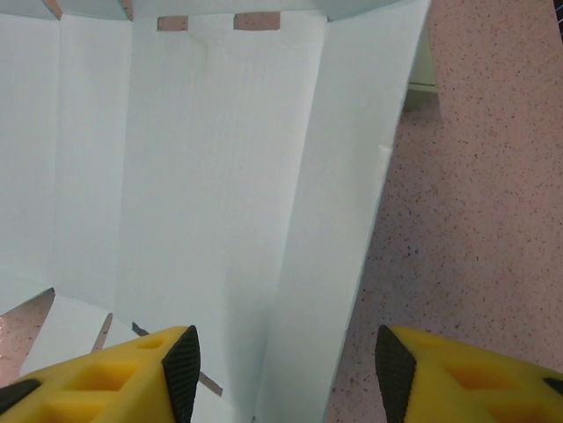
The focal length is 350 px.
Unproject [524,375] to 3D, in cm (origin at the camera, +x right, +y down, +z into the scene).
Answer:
(4.4, 2.9, 6.2)

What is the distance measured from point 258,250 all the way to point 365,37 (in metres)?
0.074

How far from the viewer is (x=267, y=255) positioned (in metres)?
0.120

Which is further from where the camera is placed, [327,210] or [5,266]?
[5,266]

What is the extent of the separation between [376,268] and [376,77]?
251 mm

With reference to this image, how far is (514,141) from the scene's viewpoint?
0.386 m

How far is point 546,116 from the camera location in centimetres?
40.8

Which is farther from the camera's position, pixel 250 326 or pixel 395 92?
pixel 250 326

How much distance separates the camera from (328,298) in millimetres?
91

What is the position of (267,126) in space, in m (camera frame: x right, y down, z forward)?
(-0.005, -0.030, 0.116)

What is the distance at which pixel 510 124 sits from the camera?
0.390 meters

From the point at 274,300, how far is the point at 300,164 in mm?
47

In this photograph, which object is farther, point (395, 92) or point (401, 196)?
point (401, 196)

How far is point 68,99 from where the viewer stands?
167 mm

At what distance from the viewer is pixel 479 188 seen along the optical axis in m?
0.359

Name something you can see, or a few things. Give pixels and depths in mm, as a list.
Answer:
- paper box (220, 176): 131 mm

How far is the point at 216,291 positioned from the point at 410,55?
0.105 meters

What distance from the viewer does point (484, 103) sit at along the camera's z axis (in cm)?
38.6
